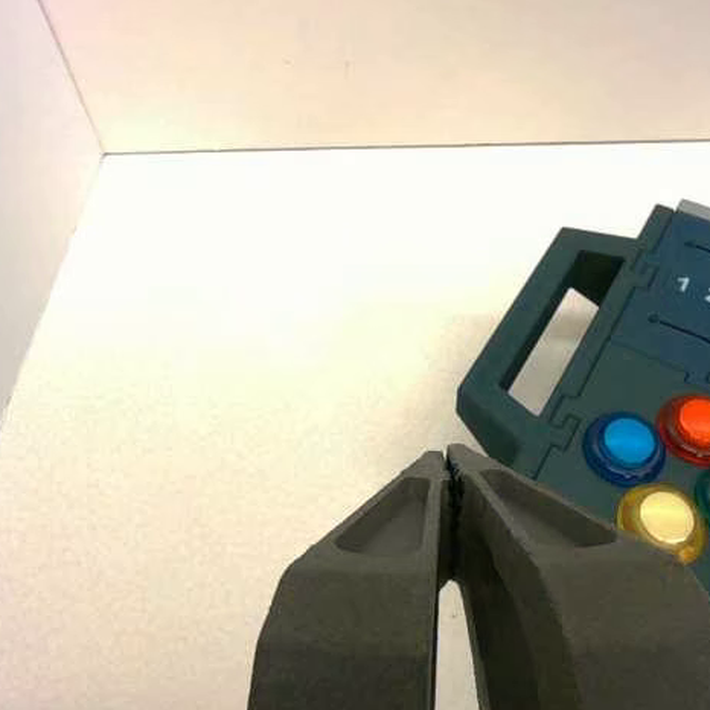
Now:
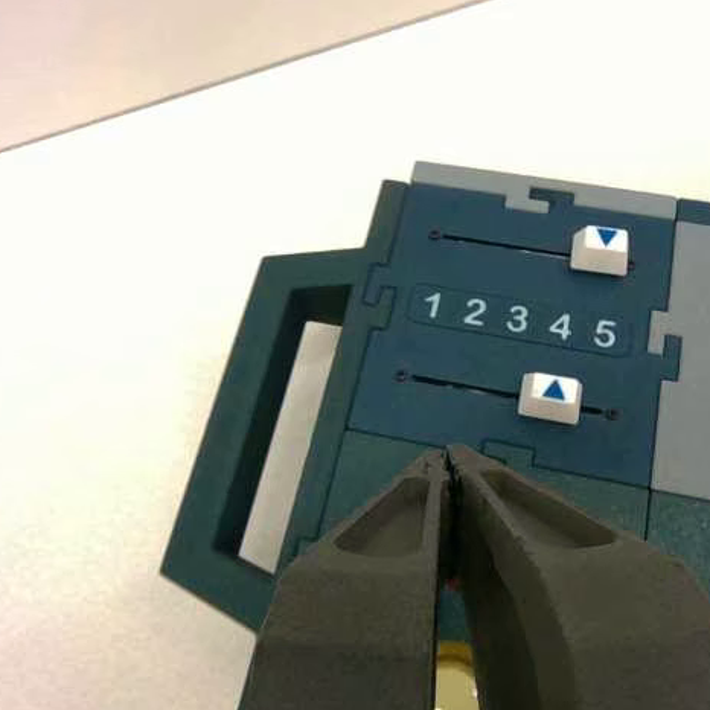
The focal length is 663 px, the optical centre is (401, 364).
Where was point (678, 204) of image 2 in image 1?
out of view
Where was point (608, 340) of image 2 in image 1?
out of view
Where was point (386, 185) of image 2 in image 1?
[657, 207]
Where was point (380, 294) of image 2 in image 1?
[644, 268]
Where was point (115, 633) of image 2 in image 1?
[344, 479]
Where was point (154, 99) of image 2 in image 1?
[455, 143]
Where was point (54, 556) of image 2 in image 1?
[310, 414]
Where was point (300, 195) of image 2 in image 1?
[552, 229]
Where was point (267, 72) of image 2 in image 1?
[542, 146]
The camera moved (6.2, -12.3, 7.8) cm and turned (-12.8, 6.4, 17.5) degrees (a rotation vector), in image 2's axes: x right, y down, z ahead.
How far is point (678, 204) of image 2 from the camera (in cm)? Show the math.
Same point in image 1: out of view, so can't triangulate
Depth by eye ~ 24.3 cm
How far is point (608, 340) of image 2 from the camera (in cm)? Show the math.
Same point in image 1: out of view, so can't triangulate
Depth by eye ~ 22.6 cm
